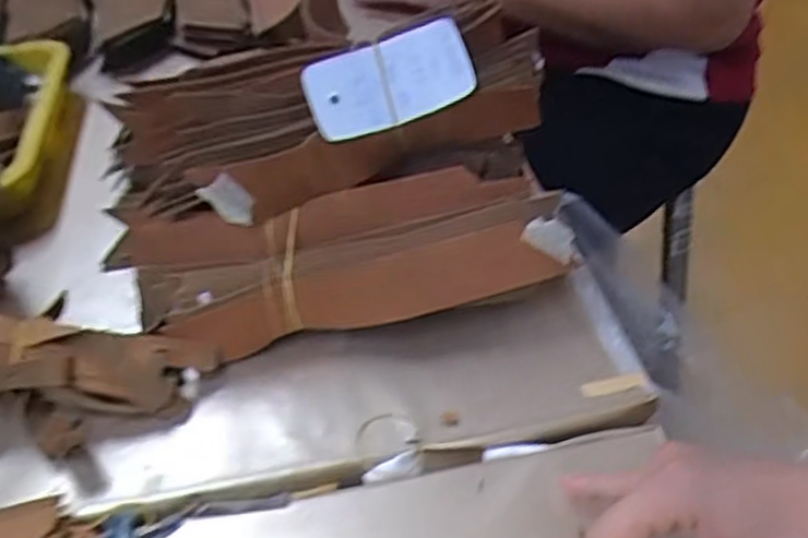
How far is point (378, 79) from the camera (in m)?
0.493
